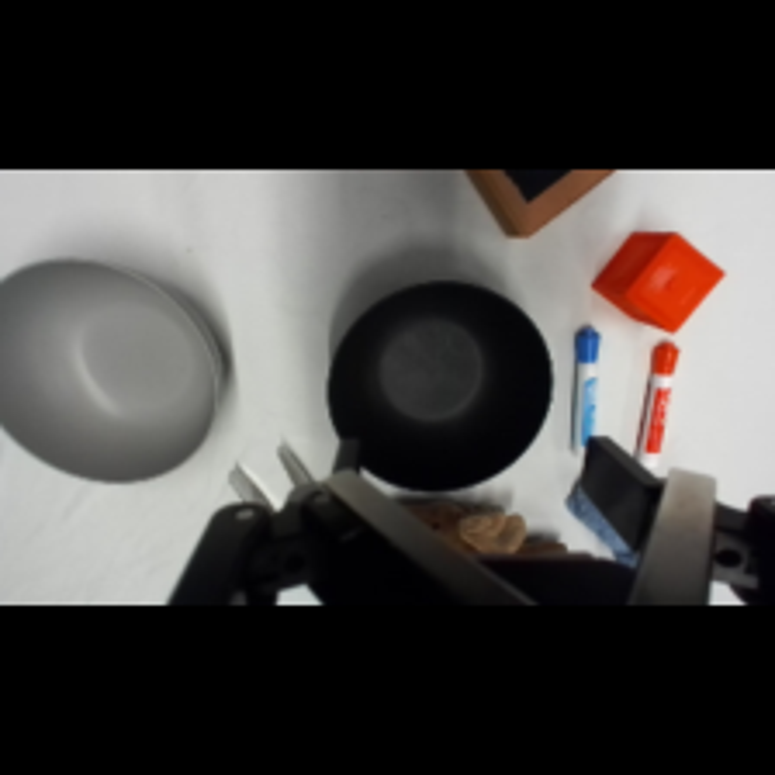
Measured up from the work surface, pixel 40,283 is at 1.5 inches.
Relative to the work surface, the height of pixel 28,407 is 1.6 inches.
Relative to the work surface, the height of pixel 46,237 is 0.0 inches.
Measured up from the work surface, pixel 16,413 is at 1.9 inches.
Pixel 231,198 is 0.0 inches above the work surface.
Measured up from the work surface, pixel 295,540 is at 10.9 inches.
